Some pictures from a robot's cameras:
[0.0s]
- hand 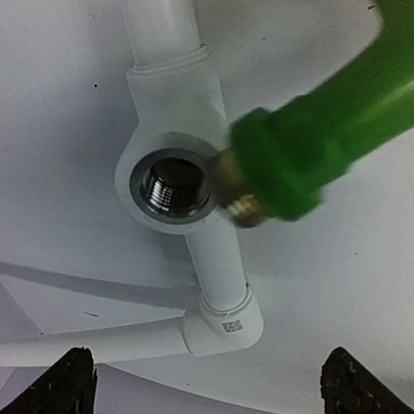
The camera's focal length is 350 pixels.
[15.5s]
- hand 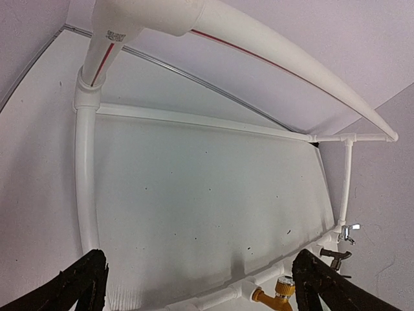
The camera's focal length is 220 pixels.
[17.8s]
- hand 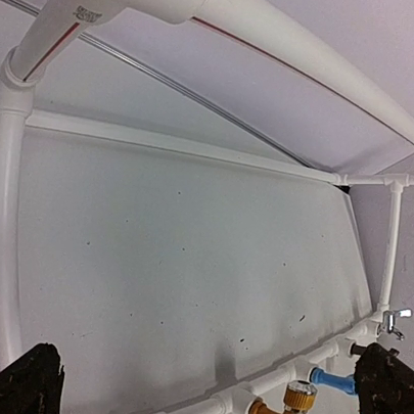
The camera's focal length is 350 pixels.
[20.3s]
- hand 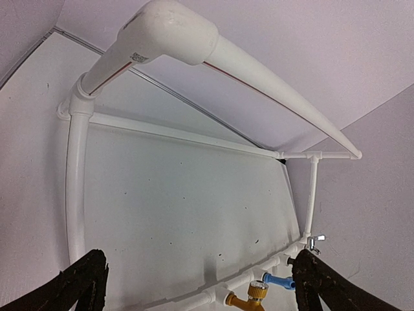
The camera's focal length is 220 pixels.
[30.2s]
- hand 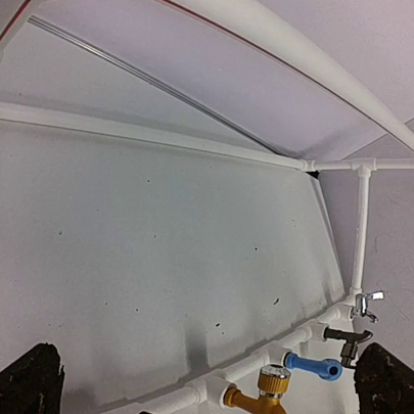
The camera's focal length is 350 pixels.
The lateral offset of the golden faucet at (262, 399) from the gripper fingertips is 0.061m to the right.
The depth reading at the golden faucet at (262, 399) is 0.363m.
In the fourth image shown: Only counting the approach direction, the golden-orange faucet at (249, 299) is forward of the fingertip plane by 0.140m.
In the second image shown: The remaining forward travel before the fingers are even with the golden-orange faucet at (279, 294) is 0.121m.
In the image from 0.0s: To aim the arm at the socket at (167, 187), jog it 0.014m to the left and 0.040m up.
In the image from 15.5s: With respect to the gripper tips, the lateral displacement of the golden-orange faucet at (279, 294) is 0.141m to the right.
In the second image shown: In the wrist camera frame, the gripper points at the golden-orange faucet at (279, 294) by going down.
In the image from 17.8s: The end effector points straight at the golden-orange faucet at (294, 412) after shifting 0.099m to the right and 0.310m down.
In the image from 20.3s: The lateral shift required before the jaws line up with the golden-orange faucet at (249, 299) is 0.093m to the right.
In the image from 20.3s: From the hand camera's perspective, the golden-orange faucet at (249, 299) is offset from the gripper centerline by 0.332m down.
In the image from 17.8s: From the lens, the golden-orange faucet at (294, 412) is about 0.356m away.
